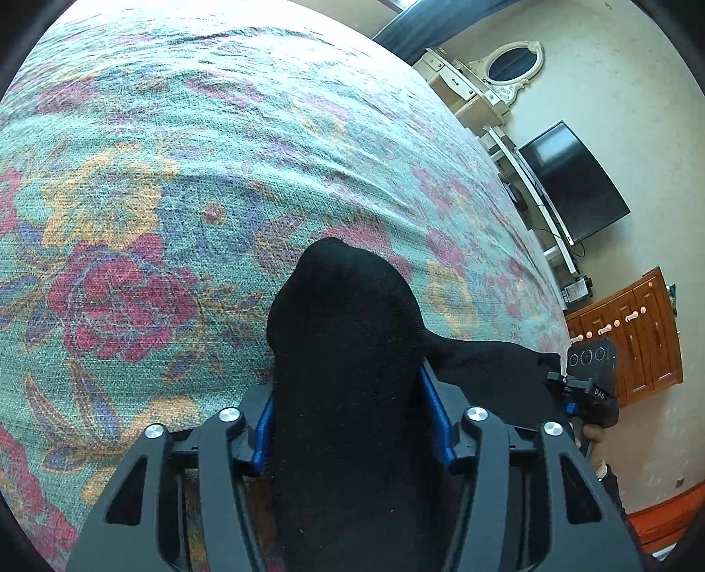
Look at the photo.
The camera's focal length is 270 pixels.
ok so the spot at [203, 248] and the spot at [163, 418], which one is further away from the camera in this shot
the spot at [203, 248]
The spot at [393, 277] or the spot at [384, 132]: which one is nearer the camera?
the spot at [393, 277]
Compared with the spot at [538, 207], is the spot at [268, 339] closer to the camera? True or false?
true
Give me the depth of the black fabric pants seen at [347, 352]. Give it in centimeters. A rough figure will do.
9 cm
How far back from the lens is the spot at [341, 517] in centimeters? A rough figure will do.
6 cm
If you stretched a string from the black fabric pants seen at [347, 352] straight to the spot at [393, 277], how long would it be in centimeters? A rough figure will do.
4 cm
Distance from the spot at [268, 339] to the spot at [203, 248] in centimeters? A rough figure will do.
5 cm
